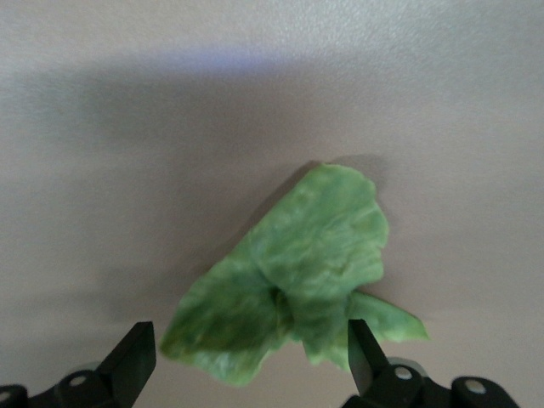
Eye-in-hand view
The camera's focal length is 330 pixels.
Along the camera's viewing axis, the leaf @ (297, 263) is 14cm out.
The spot at (116, 48) sits 12cm from the camera.
The actual distance between the spot at (85, 385) and the spot at (480, 300) is close to 18cm.
As the crow flies, the spot at (87, 348) to the leaf @ (297, 263) is 13cm.
The spot at (403, 246) has a depth from the camera of 16cm.
Depth-wise, of the spot at (482, 97) and the spot at (480, 300), the nearer is the spot at (482, 97).
The range from the camera to the spot at (85, 385) is 10cm.
The spot at (403, 246) lies at a distance from the spot at (482, 97) of about 7cm.
